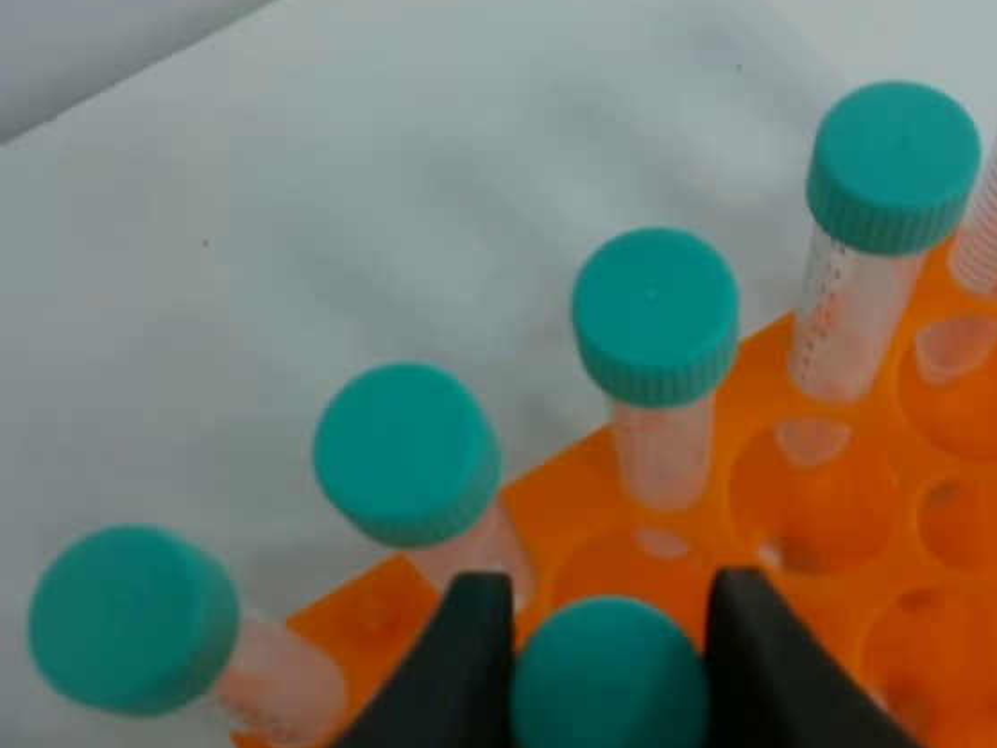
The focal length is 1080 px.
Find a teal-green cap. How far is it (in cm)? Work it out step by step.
Position in the image: (133, 621)
Endpoints: (38, 588), (230, 652)
Size in the image = sqrt((230 - 38)**2 + (652 - 588)**2) = 202 px
Physical size ~ 2.1 cm
Distance = focal length * physical size / size in the image = 1080 * 2.1 / 202 = 11.2 cm
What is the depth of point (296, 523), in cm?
24.3
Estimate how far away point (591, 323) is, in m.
0.12
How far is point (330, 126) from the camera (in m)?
0.29
